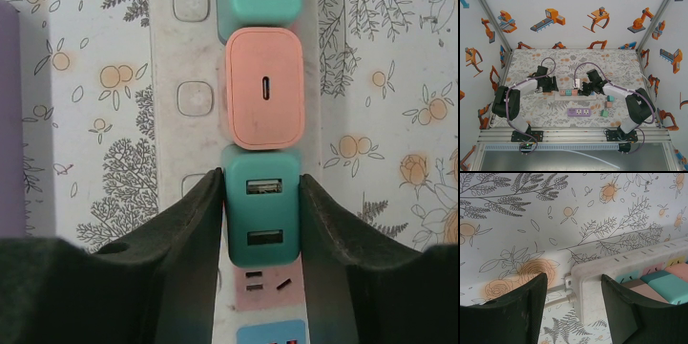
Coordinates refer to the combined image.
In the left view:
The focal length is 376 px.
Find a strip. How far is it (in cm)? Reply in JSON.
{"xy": [182, 49], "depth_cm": 16.6}
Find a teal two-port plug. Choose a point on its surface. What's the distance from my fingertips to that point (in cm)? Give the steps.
Where the fingertips would meet: at (260, 181), depth ≈ 14.9 cm
Teal two-port plug: at (263, 217), depth ≈ 13.1 cm
Ahead = object depth - fingertip depth = 13.1 - 14.9 = -1.8 cm
Right of the fingertips ≈ 0.1 cm
Down from the fingertips ≈ 1.0 cm
Straight-line distance = √(ahead² + right² + down²) = √((-1.8)² + 0.1² + 1.0²) = 2.1 cm
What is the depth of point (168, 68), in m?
0.165
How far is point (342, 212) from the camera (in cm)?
10.1
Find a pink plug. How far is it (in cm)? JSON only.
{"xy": [263, 86], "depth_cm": 13.0}
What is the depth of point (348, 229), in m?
0.088
